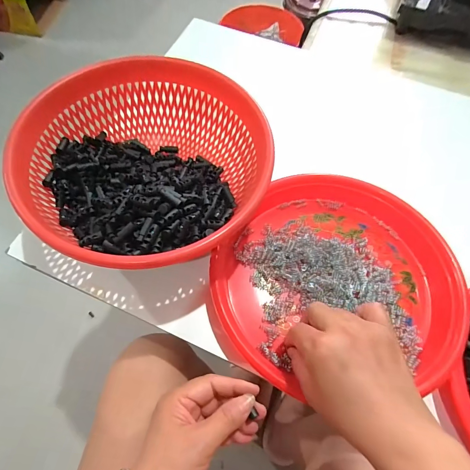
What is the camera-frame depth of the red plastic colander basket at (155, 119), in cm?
34.7
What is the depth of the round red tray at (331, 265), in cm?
33.6
